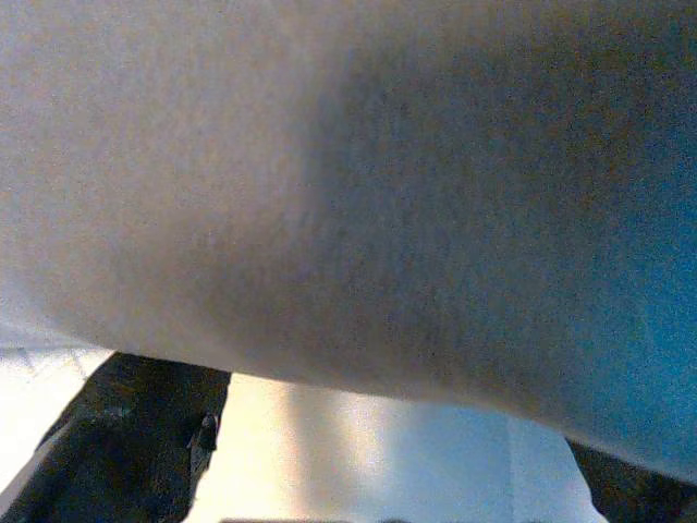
[request] Find the depth of the point at 123,437. Answer in cm. Digits only.
[reply] 6.0
[request] The point at 633,491 is how far from the camera in cm? Digits only.
[reply] 6.3
[request] Less than 10 cm from the camera: is that where the point at 134,489 is? Answer yes or no.
[reply] yes
[request] Work out how far the point at 130,378 is from the camera's viewpoint. Answer in cm. Digits only.
[reply] 6.4
[request] Camera distance of the point at 268,36 in cm? Digits only.
[reply] 6.1
